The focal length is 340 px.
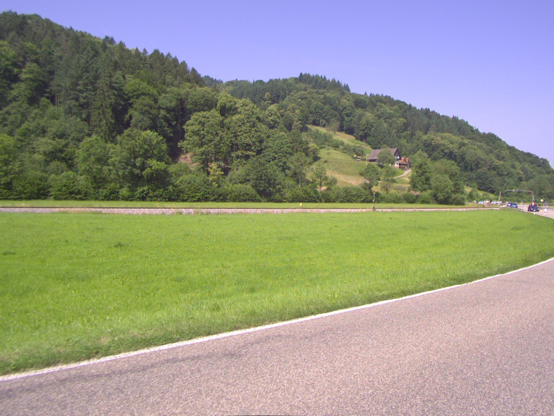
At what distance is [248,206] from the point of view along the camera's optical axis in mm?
62515

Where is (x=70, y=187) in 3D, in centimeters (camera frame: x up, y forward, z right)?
(446, 7570, -4705)

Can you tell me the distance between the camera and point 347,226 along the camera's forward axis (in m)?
34.6

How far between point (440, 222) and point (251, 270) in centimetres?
3429

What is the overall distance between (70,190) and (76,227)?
59.5 meters

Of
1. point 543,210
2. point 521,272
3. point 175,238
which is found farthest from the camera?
point 543,210

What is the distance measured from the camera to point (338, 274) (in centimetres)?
1263

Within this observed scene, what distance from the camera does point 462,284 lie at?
7.24 metres

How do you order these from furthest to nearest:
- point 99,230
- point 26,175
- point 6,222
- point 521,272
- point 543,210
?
point 26,175 → point 543,210 → point 6,222 → point 99,230 → point 521,272

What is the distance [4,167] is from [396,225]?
272 ft

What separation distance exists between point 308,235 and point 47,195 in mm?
72774

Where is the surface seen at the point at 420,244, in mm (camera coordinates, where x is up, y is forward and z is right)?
(-2502, 24322, 10066)

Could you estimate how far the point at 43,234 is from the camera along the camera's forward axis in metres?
22.4

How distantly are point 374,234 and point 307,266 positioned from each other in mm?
15383

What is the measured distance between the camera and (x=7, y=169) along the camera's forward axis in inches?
2881

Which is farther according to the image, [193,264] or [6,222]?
[6,222]

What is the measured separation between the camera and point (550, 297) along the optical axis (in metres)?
6.23

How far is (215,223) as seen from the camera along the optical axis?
3333cm

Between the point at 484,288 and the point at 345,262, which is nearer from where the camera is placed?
the point at 484,288

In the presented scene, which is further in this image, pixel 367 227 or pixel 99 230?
pixel 367 227

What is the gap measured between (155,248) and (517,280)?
16759mm

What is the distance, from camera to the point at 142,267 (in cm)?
1449

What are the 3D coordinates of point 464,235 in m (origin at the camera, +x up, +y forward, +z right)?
(-2.22, 29.62, 15.90)
